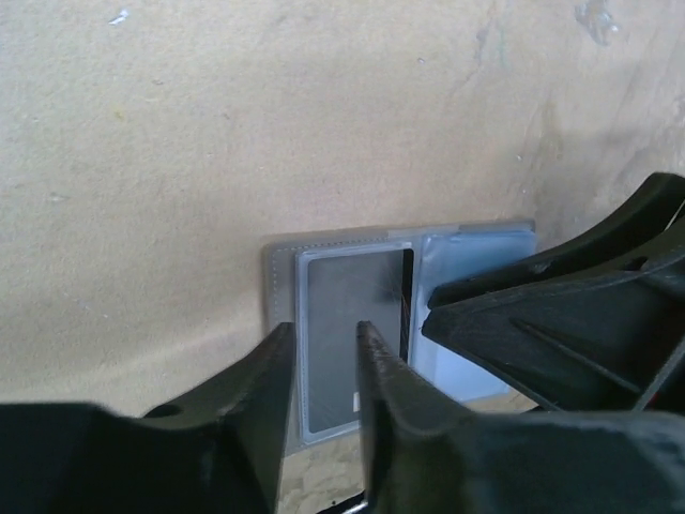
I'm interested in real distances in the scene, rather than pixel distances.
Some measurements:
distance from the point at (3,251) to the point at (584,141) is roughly 28.4 cm
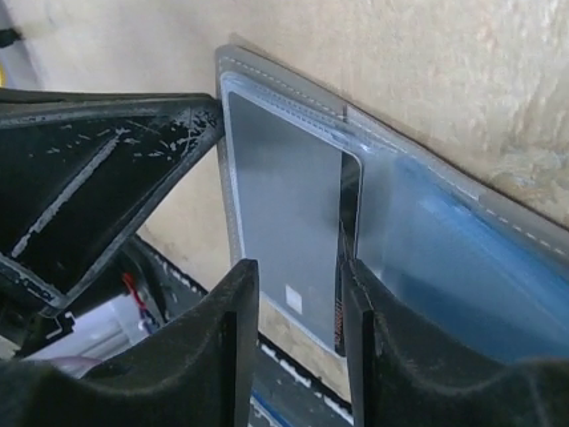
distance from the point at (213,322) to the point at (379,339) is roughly 3.0 cm
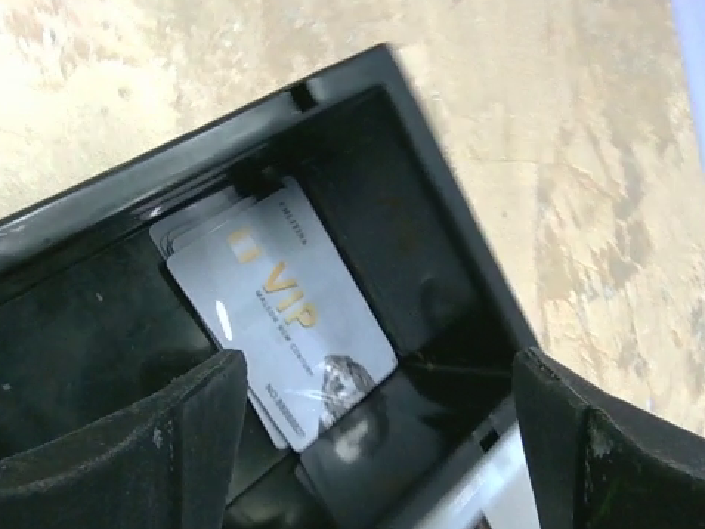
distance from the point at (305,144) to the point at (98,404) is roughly 10.7 cm
